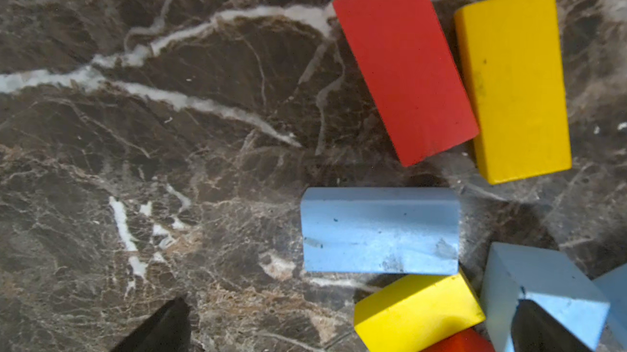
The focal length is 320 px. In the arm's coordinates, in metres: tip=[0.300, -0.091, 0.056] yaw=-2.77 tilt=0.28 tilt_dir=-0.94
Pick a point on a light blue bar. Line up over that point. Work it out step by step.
Light blue bar: pixel (368, 229)
Where the gripper would land: (356, 257)
Error right in the image ≈ 0.004 m
Error up in the image ≈ 0.011 m
Image right, in the arm's axes = (cos(yaw), sin(yaw)) = (cos(-2.77), sin(-2.77)) = (-0.932, -0.363)
Image up, in the arm's axes = (-sin(yaw), cos(yaw)) = (0.363, -0.932)
Move = error right · image right + error up · image up = 0.004 · (-0.932, -0.363) + 0.011 · (0.363, -0.932) = (0.000, -0.012) m
Target = tip + move = (0.300, -0.091) + (0.000, -0.012) = (0.300, -0.103) m
Length of the move = √(0.000² + (-0.012)²) = 0.012 m
Lined up before moving (within 0.02 m)? 0.012 < 0.02, so yes
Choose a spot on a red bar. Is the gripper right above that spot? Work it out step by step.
Red bar: pixel (387, 15)
Where the gripper would land: (356, 257)
Error right in the image ≈ 0.010 m
Error up in the image ≈ 0.084 m
Image right, in the arm's axes = (cos(yaw), sin(yaw)) = (cos(-2.77), sin(-2.77)) = (-0.932, -0.363)
Image up, in the arm's axes = (-sin(yaw), cos(yaw)) = (0.363, -0.932)
Move = error right · image right + error up · image up = 0.010 · (-0.932, -0.363) + 0.084 · (0.363, -0.932) = (0.021, -0.082) m
Target = tip + move = (0.300, -0.091) + (0.021, -0.082) = (0.321, -0.173) m
Length of the move = √(0.021² + (-0.082)²) = 0.085 m
Lined up (within 0.02 m)? 0.085 ≥ 0.02, so no
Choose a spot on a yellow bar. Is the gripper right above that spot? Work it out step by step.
Yellow bar: pixel (505, 27)
Where the gripper would land: (356, 257)
Error right in the image ≈ 0.048 m
Error up in the image ≈ 0.080 m
Image right, in the arm's axes = (cos(yaw), sin(yaw)) = (cos(-2.77), sin(-2.77)) = (-0.932, -0.363)
Image up, in the arm's axes = (-sin(yaw), cos(yaw)) = (0.363, -0.932)
Move = error right · image right + error up · image up = 0.048 · (-0.932, -0.363) + 0.080 · (0.363, -0.932) = (-0.016, -0.092) m
Target = tip + move = (0.300, -0.091) + (-0.016, -0.092) = (0.284, -0.183) m
Length of the move = √((-0.016)² + (-0.092)²) = 0.093 m
Lined up (within 0.02 m)? 0.093 ≥ 0.02, so no
